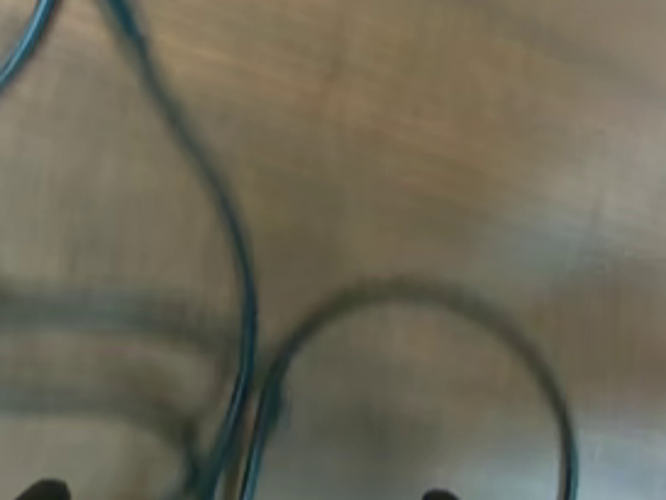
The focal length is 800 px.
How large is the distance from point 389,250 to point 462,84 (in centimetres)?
5.4

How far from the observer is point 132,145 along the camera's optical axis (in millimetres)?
188

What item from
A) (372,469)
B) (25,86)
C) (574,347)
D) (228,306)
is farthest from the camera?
(574,347)

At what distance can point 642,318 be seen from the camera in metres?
0.278

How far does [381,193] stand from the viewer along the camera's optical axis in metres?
0.224

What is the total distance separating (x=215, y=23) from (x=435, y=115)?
7.0 cm

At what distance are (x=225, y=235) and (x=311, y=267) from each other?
1.03 inches

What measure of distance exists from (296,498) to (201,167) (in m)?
0.094

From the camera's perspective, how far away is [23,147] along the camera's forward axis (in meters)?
0.176

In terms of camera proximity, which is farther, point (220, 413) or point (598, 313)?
point (598, 313)

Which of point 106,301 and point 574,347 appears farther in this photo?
point 574,347

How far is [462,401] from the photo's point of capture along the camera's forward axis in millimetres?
243

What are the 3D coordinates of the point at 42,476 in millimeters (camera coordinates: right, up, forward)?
(-69, -54, 182)

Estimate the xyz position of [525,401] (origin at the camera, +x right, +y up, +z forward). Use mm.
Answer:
(59, -47, 255)

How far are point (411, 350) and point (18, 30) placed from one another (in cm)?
13.6

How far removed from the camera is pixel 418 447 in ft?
0.773

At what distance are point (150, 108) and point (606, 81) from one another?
152 millimetres

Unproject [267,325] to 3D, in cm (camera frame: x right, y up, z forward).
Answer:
(-1.8, -2.0, 20.9)

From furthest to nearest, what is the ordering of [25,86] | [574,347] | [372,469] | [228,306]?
[574,347] > [372,469] > [228,306] > [25,86]

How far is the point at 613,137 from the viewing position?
0.874 feet

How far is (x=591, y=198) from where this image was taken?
26.3 cm

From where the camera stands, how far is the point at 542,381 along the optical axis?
0.258 m

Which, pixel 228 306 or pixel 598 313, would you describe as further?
pixel 598 313
